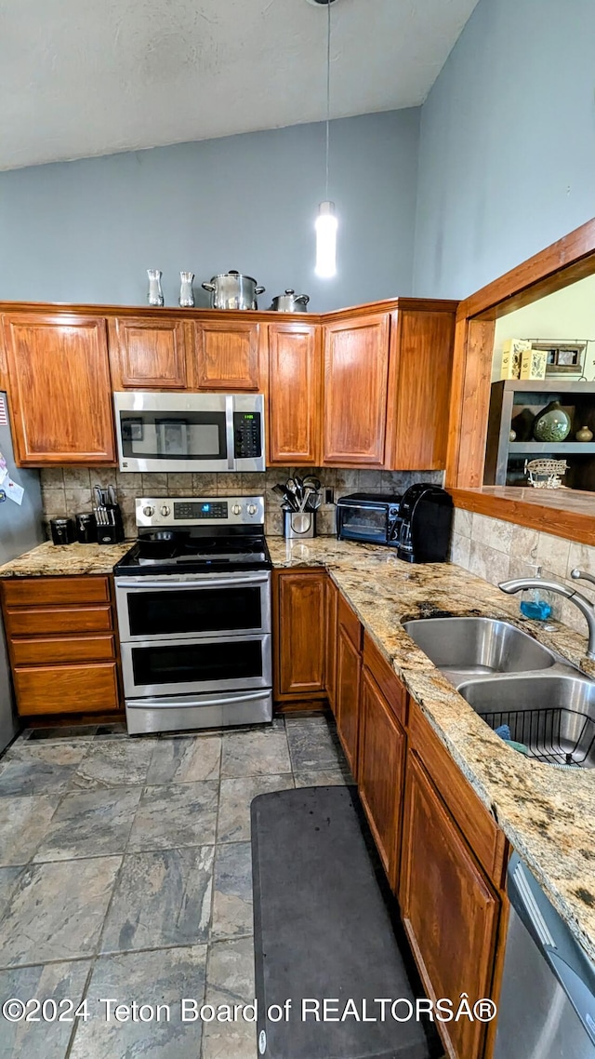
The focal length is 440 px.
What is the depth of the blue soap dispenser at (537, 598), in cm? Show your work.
Opposite edges: (536, 567), (551, 618)
Physical size ~ 19.4 cm
Apparent size = sqrt((551 - 536)**2 + (618 - 567)**2) = 53 px
Distance from the camera = focal length * physical size / apparent size = 440 * 19.4 / 53 = 161.1 cm
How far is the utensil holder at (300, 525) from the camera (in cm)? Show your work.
Opposite edges: (283, 525), (314, 525)
Physical size ~ 20.3 cm
Apparent size = 314 - 283 = 31 px
Distance from the camera = focal length * physical size / apparent size = 440 * 20.3 / 31 = 288.1 cm
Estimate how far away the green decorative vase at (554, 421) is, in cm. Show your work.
Opposite edges: (552, 402), (552, 442)
Physical size ~ 25.3 cm
Apparent size = 442 - 402 = 40 px
Distance from the camera = focal length * physical size / apparent size = 440 * 25.3 / 40 = 278.3 cm
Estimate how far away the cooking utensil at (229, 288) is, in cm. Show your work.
Opposite edges: (201, 287), (264, 287)
Physical size ~ 34.6 cm
Apparent size = 264 - 201 = 63 px
Distance from the camera = focal length * physical size / apparent size = 440 * 34.6 / 63 = 241.7 cm
